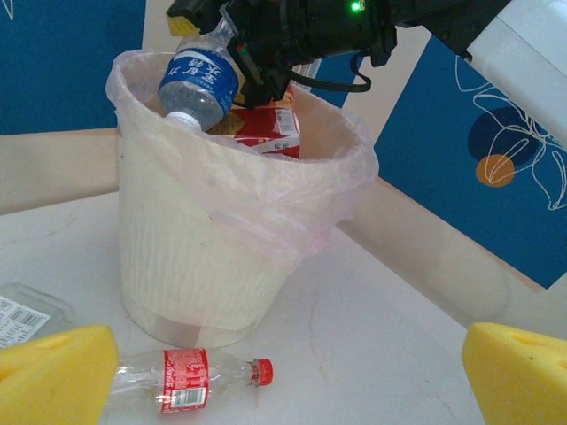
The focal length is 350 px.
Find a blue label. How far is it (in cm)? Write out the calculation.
Location: (199, 66)
Endpoints: (169, 63), (238, 89)
Apparent span = √((238 − 169)² + (89 − 63)²) = 74 px
Actual span ≈ 6.3 cm
Depth = focal length × actual span ÷ apparent span = 350 × 6.3 ÷ 74 = 29.8 cm
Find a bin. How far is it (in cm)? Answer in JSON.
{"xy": [221, 219], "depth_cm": 29.0}
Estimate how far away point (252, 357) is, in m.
0.46
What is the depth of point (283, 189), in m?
0.27
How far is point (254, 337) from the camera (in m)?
0.49
